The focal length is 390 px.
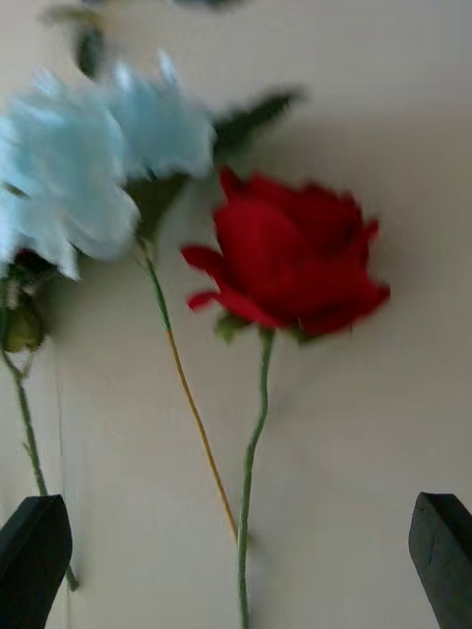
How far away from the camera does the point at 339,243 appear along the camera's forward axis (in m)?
0.156

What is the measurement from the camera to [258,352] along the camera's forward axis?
8.71 inches

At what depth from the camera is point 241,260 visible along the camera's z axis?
163 millimetres

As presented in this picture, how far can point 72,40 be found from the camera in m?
0.302

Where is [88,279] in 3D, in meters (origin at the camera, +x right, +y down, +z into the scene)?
(-0.107, -0.027, 0.288)

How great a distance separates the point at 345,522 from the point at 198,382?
4.37 inches

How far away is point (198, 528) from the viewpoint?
0.783ft

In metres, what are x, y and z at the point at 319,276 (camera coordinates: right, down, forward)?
(0.034, -0.015, 0.149)

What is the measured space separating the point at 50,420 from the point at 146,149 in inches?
9.46

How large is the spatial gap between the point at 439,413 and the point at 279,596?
0.135 metres

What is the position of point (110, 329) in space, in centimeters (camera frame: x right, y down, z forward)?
(-8.6, 1.0, 27.6)

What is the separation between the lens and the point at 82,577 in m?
0.287

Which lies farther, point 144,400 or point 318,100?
point 144,400

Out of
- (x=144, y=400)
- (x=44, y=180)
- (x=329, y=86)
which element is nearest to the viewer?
(x=44, y=180)

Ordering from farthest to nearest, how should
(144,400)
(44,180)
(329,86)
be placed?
(144,400)
(329,86)
(44,180)

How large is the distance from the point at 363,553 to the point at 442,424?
0.255 feet

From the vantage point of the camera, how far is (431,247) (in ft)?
0.593

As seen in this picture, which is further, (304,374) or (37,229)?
(304,374)

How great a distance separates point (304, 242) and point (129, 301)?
157 mm

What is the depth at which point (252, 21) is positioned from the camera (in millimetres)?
228

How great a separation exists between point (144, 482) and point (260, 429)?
9.8 cm

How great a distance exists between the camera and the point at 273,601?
0.214 metres

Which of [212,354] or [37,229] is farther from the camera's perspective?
[212,354]
